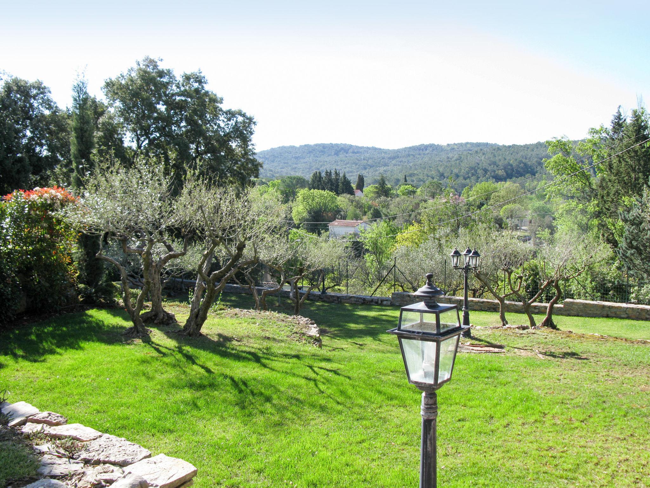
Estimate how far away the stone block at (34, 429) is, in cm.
393.2
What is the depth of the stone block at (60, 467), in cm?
331.8
